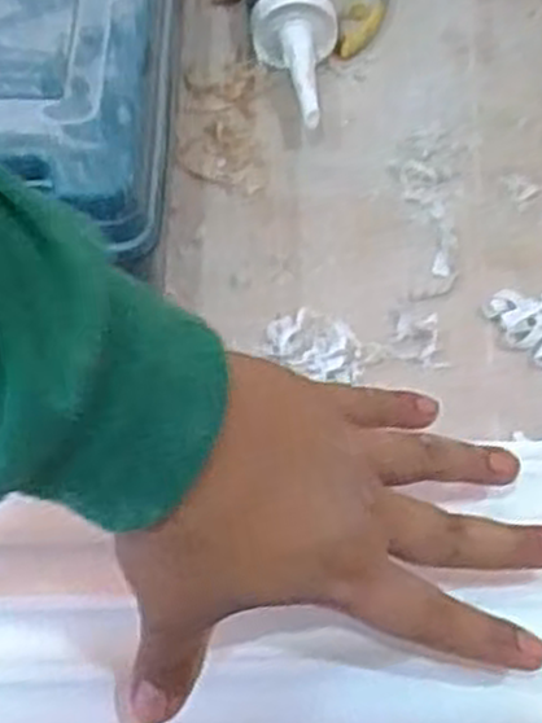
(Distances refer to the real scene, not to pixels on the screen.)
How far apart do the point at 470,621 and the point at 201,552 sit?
109 millimetres

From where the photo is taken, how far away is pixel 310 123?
0.559m

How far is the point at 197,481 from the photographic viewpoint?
0.978 ft

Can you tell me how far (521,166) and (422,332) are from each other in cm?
12.9

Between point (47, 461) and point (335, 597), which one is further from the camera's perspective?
point (335, 597)

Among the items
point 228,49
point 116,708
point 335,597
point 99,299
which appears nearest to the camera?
point 99,299

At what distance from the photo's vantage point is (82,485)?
28.1 centimetres

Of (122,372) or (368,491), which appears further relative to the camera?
(368,491)

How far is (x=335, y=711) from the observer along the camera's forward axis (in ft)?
1.272

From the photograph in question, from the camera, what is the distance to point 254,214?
0.551m

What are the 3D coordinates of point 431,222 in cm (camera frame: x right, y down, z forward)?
(8.5, -7.3, 54.4)

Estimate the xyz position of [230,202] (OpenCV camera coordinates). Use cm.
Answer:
(-2.2, -8.5, 55.6)

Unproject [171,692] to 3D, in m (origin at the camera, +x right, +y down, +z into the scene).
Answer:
(-0.035, 0.118, 0.366)

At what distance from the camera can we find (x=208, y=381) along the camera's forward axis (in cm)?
29.0

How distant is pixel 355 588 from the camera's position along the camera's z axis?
0.340 metres

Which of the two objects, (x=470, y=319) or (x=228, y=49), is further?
(x=228, y=49)

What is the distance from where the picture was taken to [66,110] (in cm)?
43.1

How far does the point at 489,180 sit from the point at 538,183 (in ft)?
0.087

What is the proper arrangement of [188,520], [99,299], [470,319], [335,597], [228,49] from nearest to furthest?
[99,299]
[188,520]
[335,597]
[470,319]
[228,49]

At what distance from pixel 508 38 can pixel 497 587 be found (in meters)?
0.358

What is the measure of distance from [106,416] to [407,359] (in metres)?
0.253

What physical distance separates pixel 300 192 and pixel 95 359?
0.318 metres

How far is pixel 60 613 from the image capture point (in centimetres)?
40.9
